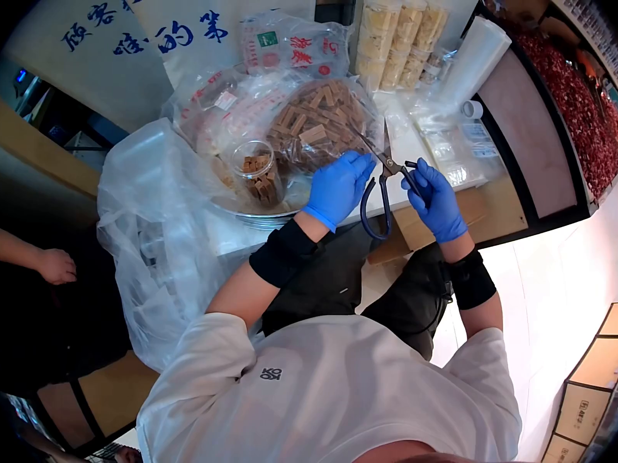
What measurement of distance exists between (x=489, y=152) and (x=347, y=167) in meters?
0.517

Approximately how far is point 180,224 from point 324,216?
0.273 m

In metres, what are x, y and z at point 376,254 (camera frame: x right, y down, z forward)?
(0.299, 0.104, 1.013)

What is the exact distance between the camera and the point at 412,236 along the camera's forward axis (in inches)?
22.64

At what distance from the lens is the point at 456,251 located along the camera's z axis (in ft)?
1.161

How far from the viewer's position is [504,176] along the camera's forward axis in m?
0.490

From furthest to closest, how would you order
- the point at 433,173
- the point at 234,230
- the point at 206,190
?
the point at 234,230
the point at 206,190
the point at 433,173

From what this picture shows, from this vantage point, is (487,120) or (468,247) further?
(487,120)

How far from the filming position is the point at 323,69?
50.4 centimetres

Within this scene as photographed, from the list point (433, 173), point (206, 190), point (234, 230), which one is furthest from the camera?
point (234, 230)

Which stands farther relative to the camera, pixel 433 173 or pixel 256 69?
pixel 256 69

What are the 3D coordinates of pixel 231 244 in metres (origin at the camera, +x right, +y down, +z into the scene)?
(-0.161, 0.026, 0.477)

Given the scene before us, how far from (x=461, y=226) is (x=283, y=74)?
0.561 metres

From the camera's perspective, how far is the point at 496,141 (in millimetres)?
491

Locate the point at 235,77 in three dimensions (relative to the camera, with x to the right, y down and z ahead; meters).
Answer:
(-0.203, -0.415, 0.522)

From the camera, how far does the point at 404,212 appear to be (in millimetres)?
595

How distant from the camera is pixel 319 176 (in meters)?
0.349

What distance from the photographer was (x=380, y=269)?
102.0cm

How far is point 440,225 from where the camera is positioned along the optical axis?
0.352 metres

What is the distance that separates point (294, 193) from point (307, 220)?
6.79 inches

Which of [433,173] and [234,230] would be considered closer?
[433,173]

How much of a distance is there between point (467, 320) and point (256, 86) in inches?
28.63

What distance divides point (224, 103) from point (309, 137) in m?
0.314
